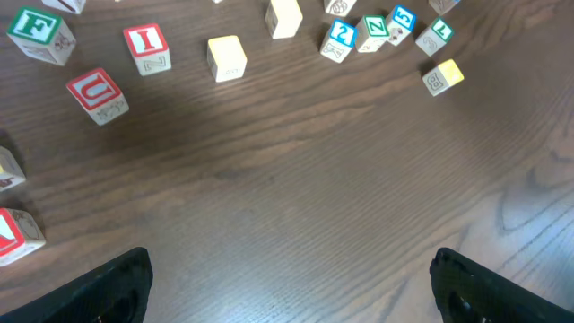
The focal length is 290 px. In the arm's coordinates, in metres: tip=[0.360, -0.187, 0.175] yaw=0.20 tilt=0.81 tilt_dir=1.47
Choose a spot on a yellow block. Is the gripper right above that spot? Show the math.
Yellow block: at (451, 72)
Going straight down, the gripper lands at: (225, 257)
Gap right in the picture ≈ 0.258 m
Gap up in the picture ≈ 0.223 m
Picture right, in the arm's axes = (cos(yaw), sin(yaw)) = (cos(0.20), sin(0.20)) = (0.980, 0.199)
Picture up, in the arm's axes = (-sin(yaw), cos(yaw)) = (-0.199, 0.980)
Move = gap right * picture right + gap up * picture up = 0.258 * (0.980, 0.199) + 0.223 * (-0.199, 0.980) = (0.208, 0.270) m
New position = tip + move = (0.360, -0.187) + (0.208, 0.270) = (0.568, 0.083) m
Distance to move = sqrt(0.208^2 + 0.270^2) = 0.341 m
Lined up (within 0.02 m)? 0.341 >= 0.02, so no
